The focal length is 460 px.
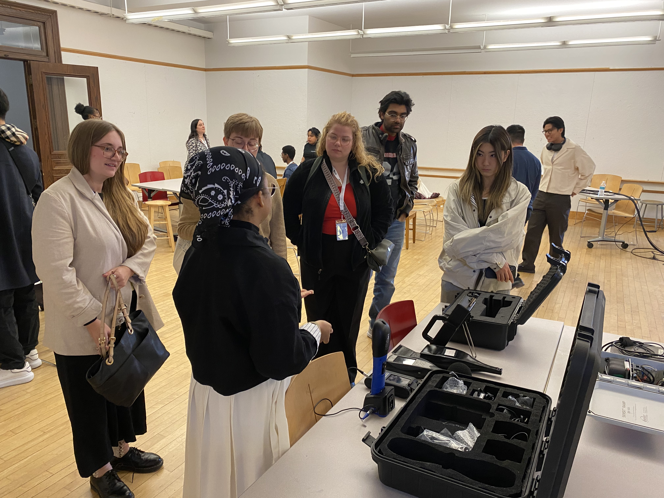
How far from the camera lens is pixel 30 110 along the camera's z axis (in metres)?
6.41

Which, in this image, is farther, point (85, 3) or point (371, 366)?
point (85, 3)

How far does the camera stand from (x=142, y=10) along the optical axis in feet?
23.1

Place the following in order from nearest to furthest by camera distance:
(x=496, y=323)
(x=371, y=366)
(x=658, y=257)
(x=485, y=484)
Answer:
1. (x=485, y=484)
2. (x=496, y=323)
3. (x=371, y=366)
4. (x=658, y=257)

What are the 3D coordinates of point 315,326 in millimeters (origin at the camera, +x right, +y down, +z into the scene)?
(-55, 251, 1501)

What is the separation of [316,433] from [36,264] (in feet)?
3.85

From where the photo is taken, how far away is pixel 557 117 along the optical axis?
205 inches

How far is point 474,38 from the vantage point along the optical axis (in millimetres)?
9000

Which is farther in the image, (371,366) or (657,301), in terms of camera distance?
(657,301)

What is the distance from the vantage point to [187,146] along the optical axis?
20.6 feet

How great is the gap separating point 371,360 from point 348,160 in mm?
1466

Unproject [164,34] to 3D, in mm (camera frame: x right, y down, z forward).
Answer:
(-3219, -4142, 8875)

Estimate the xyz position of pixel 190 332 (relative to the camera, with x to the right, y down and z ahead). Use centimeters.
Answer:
(-41, 24, 134)

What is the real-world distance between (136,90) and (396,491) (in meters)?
9.01

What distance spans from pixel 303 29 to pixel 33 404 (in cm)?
802

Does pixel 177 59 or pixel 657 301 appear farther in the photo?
pixel 177 59

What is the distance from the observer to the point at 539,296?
1.75 metres

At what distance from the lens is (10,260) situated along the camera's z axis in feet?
8.81

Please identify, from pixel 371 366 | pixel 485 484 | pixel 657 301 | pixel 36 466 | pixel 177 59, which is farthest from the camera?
pixel 177 59

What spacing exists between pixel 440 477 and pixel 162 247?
582cm

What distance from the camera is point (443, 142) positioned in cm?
966

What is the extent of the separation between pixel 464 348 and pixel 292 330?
2.86 feet

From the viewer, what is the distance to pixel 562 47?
7.95 metres
